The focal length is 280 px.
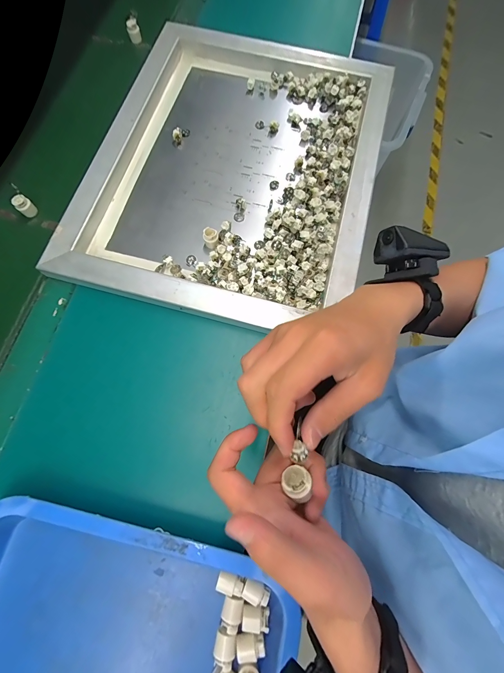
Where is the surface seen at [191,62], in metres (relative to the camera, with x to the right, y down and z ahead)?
(-0.112, -0.504, 0.520)

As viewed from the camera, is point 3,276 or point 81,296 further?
point 3,276

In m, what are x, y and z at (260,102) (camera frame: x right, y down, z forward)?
(0.014, -0.420, 0.507)

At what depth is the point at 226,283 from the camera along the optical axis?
38.4 cm

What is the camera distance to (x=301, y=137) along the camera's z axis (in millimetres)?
472

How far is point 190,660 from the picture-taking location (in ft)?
0.922

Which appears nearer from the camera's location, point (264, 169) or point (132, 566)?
point (132, 566)

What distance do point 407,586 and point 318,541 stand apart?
0.131 meters

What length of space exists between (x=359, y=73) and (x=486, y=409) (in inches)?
22.55

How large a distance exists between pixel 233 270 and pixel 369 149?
291 mm

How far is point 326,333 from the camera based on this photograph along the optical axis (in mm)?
173

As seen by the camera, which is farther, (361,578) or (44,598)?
(44,598)

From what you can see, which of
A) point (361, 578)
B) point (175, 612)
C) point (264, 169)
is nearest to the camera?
point (361, 578)

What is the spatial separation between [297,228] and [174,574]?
44.3 centimetres

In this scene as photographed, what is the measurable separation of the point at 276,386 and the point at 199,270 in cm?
26.8

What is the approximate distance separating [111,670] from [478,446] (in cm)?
39.2

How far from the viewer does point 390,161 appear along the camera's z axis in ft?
4.441

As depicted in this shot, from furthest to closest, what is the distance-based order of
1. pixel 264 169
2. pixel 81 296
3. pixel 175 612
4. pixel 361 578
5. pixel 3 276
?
pixel 3 276 → pixel 264 169 → pixel 81 296 → pixel 175 612 → pixel 361 578

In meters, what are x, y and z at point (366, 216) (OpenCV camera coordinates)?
(0.169, -0.177, 0.416)

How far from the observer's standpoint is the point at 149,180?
0.455 metres

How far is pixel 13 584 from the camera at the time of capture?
0.289m

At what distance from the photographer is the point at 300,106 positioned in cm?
50.4

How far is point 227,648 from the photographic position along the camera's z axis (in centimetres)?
27.1
